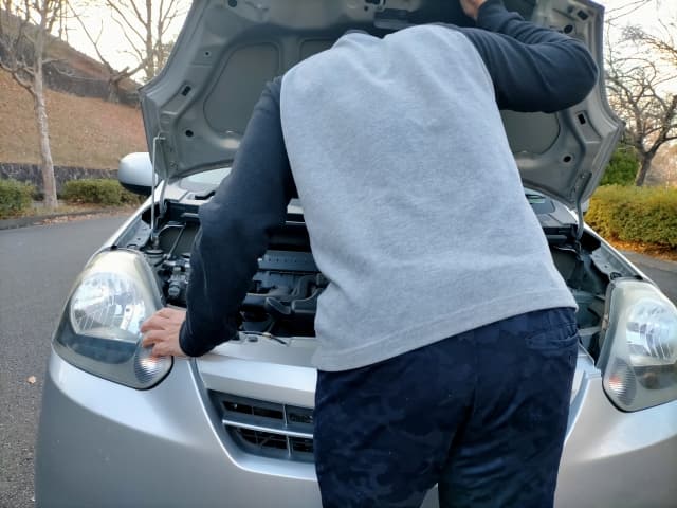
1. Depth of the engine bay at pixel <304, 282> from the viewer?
Depth: 88.2 in.
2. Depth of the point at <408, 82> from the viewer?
Depth: 52.4 in.
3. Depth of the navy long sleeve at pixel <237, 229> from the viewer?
Depth: 53.6 in.
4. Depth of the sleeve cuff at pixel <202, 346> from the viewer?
Depth: 59.9 in.
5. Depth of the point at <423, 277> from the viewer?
Depth: 49.6 in.
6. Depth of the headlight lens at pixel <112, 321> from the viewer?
Depth: 70.4 in.
